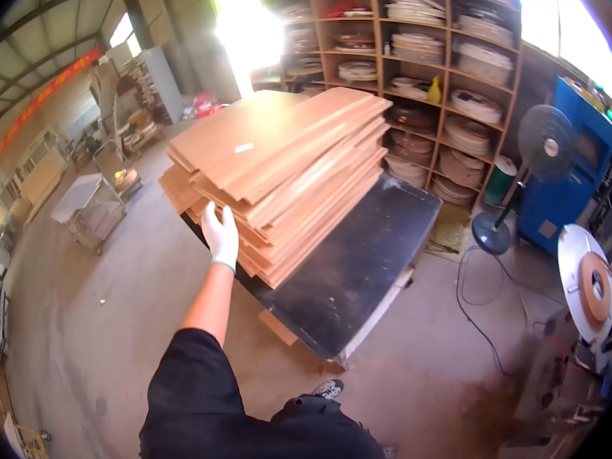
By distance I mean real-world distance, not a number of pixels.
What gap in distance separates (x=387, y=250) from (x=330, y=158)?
0.431 metres

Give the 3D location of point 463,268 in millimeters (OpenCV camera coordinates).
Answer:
(1252, 309, 1552)

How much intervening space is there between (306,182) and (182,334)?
0.586 metres

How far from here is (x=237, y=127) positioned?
0.922 meters

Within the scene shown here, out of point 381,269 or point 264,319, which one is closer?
point 381,269

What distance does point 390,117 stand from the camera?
4.853 feet

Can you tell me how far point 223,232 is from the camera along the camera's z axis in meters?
0.517

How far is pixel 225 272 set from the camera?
1.529 feet

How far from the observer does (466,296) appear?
56.65 inches

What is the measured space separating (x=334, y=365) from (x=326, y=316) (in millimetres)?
715

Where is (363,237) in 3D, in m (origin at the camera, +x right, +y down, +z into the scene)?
(0.244, 0.035, 0.977)

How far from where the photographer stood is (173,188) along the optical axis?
1.000m

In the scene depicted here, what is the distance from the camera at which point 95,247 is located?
5.951 feet

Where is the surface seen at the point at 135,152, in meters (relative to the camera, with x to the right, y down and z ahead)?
(-2.885, -1.309, 3.085)

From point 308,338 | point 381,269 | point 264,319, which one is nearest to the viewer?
point 308,338

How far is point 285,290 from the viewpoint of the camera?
2.847ft

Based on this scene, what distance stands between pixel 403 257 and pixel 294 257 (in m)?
0.436

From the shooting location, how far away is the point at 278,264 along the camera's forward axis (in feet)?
2.744

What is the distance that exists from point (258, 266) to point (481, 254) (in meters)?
1.766

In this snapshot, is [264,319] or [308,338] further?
[264,319]

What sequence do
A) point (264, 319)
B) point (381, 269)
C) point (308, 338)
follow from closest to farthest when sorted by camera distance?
1. point (308, 338)
2. point (381, 269)
3. point (264, 319)

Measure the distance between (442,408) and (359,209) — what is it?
1.441 meters
